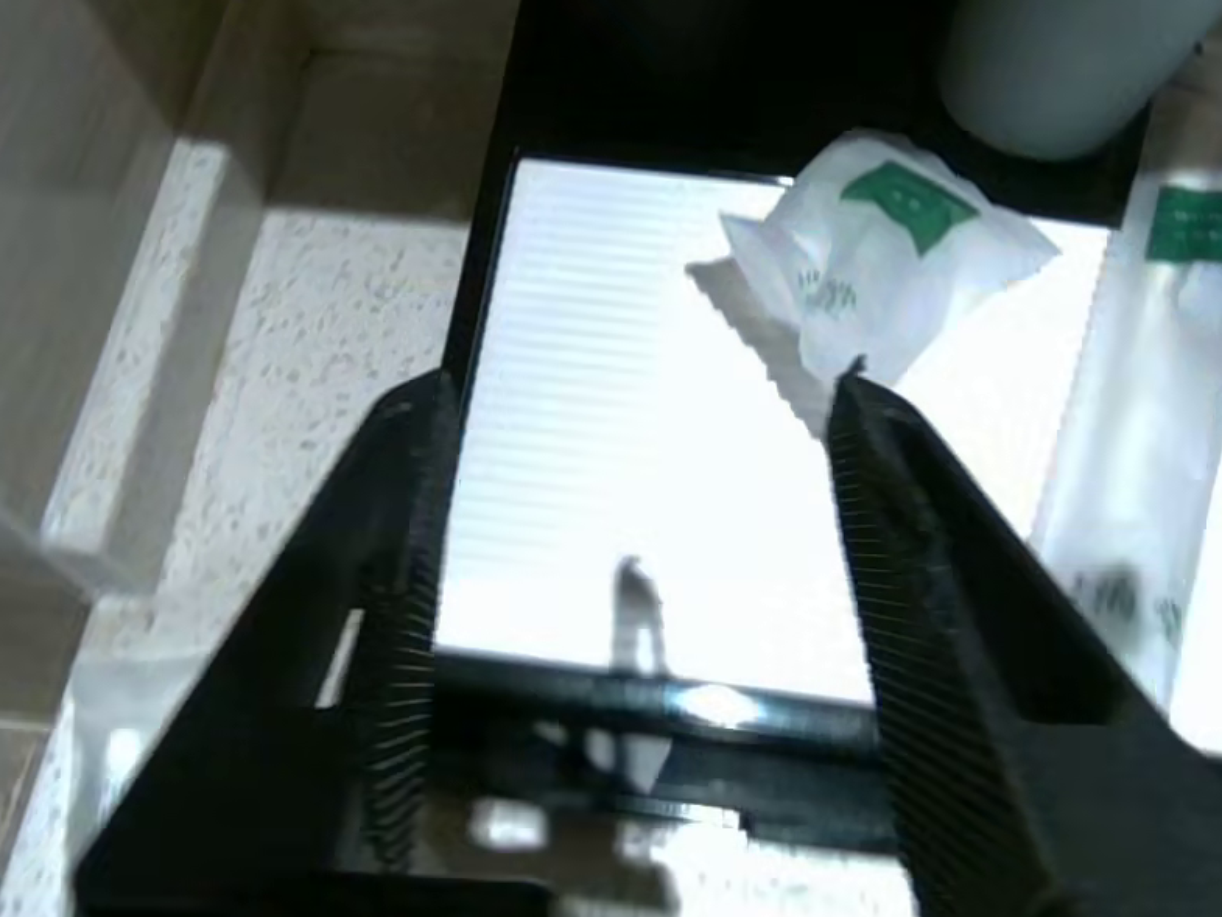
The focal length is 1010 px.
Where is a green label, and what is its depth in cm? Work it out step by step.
Pixel: (902, 190)
Opposite edges: (866, 174), (947, 231)
Size in pixels = √((947 - 866)² + (231 - 174)²) = 99 px
True size ≈ 2.6 cm
Distance from the camera = focal length × true size / size in pixels = 1010 × 2.6 / 99 = 26.5 cm
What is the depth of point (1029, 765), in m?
0.08
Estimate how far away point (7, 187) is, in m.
0.23
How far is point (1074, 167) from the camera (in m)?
0.29
